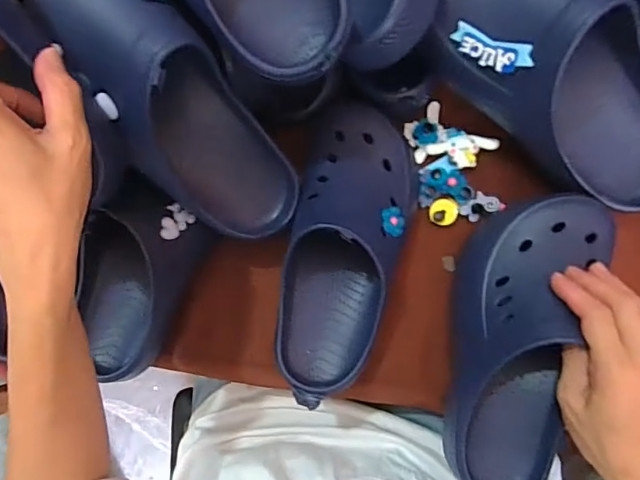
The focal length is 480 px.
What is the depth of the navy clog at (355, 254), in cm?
40.2
